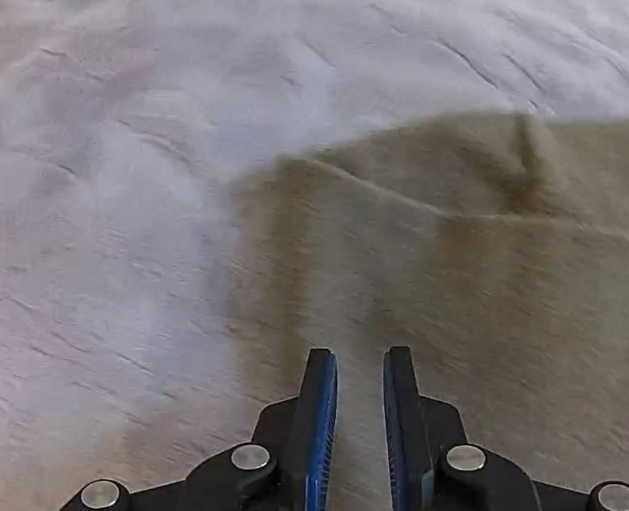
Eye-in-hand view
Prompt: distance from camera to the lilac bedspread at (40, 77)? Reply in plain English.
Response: Measured from the camera, the lilac bedspread at (40, 77) is 18.2 centimetres away.

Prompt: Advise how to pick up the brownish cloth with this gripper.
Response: Pinch a raised fold or edge gently and lift slowly so the cloth doesn't slip out.

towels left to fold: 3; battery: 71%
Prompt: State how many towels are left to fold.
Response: 3 towels

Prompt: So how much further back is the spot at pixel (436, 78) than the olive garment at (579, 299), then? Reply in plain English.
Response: The extra depth of the spot at pixel (436, 78) over the olive garment at (579, 299) is 3.2 centimetres.

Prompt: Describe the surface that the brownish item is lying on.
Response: a pale, wrinkled, whitish-lilac surface

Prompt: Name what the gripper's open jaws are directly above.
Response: a piece of soft fabric

